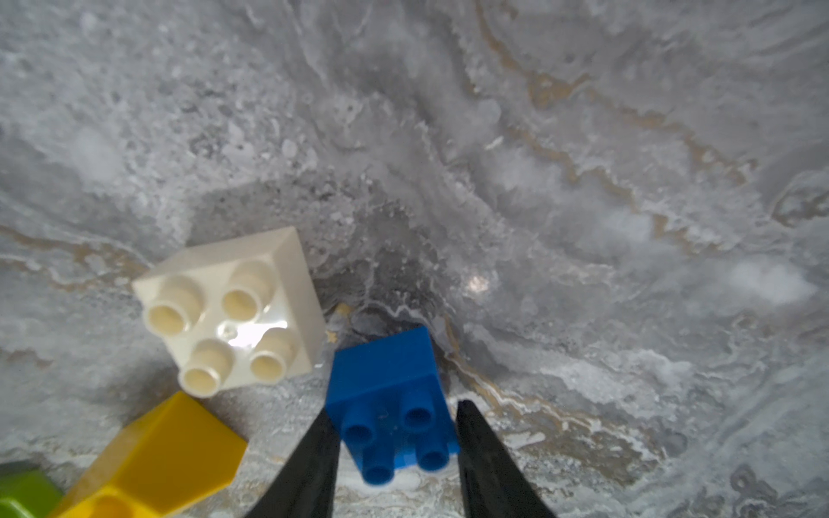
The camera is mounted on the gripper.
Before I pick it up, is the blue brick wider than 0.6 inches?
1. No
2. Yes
2. Yes

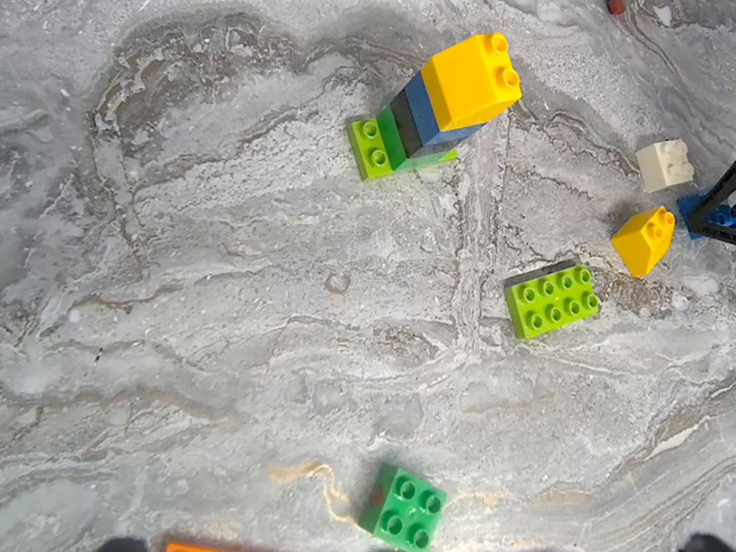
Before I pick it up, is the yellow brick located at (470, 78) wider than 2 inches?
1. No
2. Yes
1. No

